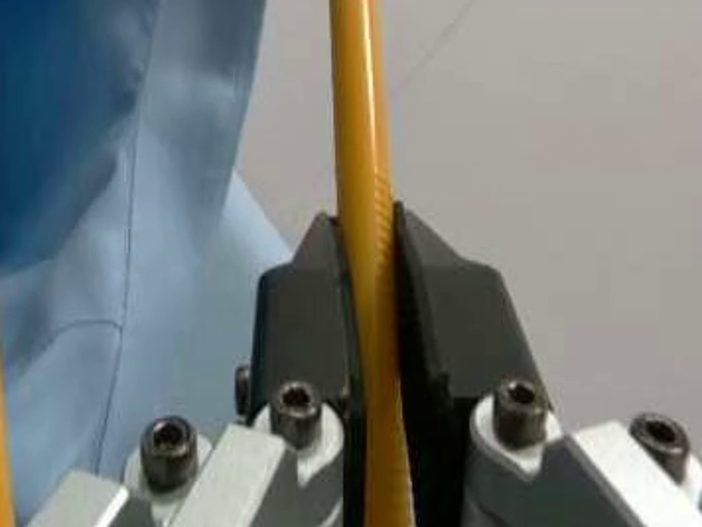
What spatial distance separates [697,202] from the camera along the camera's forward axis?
603 mm

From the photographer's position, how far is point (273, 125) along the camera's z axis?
652mm

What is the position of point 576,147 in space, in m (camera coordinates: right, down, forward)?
(0.213, -0.083, 0.623)

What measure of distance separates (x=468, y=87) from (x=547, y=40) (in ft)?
0.288

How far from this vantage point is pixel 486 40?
2.157ft

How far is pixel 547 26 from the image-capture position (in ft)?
2.155

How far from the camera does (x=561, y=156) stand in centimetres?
62.2

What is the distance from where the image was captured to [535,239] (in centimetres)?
60.4

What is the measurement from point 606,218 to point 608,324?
0.248 feet

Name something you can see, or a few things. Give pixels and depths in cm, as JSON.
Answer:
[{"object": "yellow rod", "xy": [363, 180], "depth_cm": 13.7}]

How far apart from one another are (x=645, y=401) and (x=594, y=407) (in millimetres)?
42

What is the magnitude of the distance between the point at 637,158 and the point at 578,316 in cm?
13.0

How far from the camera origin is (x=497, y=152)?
627 millimetres

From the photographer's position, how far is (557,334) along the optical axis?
0.584 metres

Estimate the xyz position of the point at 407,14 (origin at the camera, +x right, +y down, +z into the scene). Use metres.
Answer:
(0.057, -0.194, 0.670)
